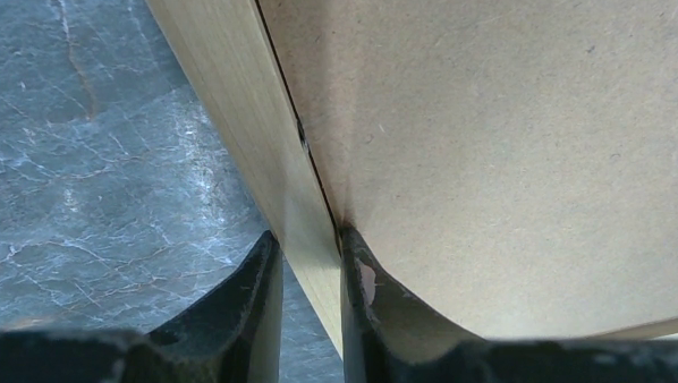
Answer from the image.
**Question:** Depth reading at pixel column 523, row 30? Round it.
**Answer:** 0.10 m.

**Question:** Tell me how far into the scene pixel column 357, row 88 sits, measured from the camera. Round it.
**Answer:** 0.11 m.

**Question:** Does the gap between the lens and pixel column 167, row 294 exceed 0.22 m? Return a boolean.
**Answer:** False

